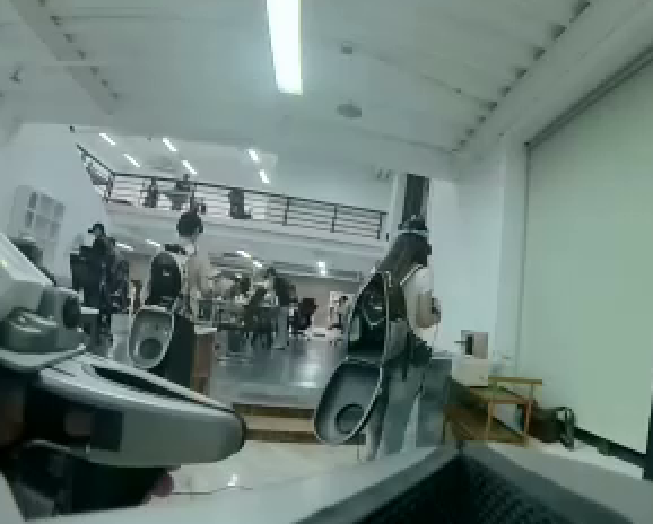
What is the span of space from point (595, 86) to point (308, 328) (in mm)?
5597

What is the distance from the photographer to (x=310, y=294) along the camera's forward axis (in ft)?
20.855

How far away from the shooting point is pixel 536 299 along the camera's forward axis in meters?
1.944

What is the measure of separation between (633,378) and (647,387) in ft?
0.287

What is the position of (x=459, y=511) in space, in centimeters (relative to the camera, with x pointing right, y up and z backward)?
(3.6, -8.0, -8.8)

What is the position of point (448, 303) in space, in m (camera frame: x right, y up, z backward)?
(1.153, -0.414, -3.156)

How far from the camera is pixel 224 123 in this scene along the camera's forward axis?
3494 millimetres

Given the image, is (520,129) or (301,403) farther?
(301,403)

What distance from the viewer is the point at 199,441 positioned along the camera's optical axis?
0.167m

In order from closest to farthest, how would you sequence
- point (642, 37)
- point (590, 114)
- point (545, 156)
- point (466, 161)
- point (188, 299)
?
1. point (642, 37)
2. point (590, 114)
3. point (545, 156)
4. point (188, 299)
5. point (466, 161)

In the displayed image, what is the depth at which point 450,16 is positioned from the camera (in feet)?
5.792

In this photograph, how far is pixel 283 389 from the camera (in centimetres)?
342.8

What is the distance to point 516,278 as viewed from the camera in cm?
217.5

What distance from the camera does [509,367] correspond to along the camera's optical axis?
176.4 centimetres

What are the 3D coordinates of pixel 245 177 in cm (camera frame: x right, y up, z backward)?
(-141.5, 141.3, -608.7)

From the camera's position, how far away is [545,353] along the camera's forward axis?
5.773ft

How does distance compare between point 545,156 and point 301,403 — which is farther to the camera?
point 301,403

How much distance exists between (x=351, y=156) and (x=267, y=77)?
1067 millimetres

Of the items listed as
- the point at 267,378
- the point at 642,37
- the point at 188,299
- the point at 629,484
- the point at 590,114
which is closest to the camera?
the point at 629,484

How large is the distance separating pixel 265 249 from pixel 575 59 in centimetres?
525.6

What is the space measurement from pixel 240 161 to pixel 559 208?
5.179m

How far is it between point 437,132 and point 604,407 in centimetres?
273.6
